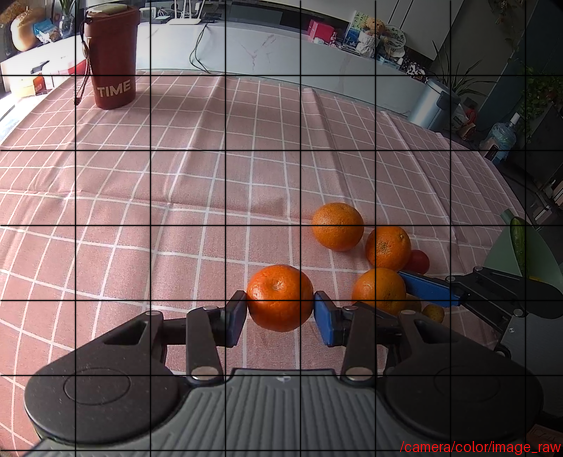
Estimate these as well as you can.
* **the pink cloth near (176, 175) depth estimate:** 25.2 centimeters
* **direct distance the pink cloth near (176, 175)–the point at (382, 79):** 175.6 centimeters
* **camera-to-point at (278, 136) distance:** 34.0 centimeters
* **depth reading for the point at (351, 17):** 129.0 centimeters
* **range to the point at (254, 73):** 140.8 centimeters
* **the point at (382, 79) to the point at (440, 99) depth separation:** 23.3 centimeters
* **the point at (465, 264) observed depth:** 28.9 centimeters
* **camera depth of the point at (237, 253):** 22.1 centimeters
